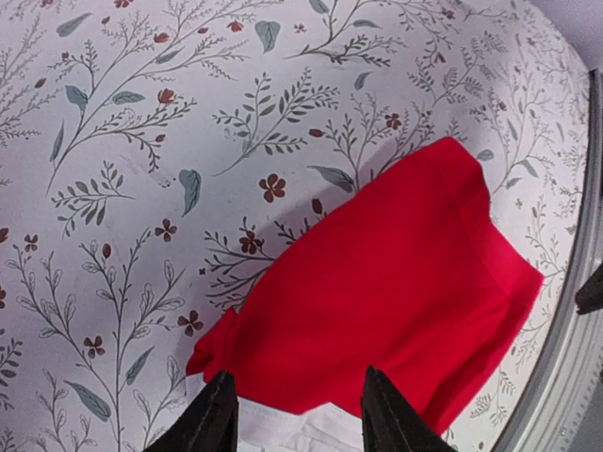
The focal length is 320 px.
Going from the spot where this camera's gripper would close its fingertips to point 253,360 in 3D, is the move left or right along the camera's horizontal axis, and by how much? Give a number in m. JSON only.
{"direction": "left", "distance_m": 0.023}

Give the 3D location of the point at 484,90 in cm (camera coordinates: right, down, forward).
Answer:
(17.9, -12.6, 25.7)

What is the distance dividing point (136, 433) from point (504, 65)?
46.2cm

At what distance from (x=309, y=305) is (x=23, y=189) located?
194 mm

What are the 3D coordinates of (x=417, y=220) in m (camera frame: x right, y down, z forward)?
(0.073, -0.001, 0.187)

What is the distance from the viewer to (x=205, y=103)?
19.2cm

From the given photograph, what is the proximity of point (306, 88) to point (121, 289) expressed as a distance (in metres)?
0.176

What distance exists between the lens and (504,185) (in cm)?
24.1

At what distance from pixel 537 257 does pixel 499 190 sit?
0.077 meters

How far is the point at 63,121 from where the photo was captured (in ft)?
0.548

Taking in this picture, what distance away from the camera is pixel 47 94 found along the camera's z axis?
0.544ft

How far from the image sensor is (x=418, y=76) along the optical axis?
0.238 metres

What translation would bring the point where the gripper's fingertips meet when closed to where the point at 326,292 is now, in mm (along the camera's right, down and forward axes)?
(14, -15, 71)

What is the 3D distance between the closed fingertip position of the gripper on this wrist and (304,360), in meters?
0.065

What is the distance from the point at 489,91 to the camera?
25.9cm

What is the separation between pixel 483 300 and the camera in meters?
0.203

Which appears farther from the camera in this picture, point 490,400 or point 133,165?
point 490,400

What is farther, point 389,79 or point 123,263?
point 389,79

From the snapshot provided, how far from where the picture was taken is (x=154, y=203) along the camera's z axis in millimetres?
175

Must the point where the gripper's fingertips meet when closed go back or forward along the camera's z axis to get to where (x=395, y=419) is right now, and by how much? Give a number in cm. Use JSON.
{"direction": "back", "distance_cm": 3.0}

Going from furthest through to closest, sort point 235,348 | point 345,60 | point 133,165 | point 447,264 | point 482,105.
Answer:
point 482,105
point 345,60
point 447,264
point 133,165
point 235,348

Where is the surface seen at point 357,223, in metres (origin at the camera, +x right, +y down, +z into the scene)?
(0.032, 0.001, 0.176)

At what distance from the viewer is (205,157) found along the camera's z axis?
186 millimetres

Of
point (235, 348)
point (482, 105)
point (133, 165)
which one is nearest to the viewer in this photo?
point (235, 348)

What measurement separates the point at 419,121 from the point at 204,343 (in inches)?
8.40

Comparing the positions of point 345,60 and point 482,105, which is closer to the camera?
point 345,60

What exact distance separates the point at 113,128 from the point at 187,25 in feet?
0.313
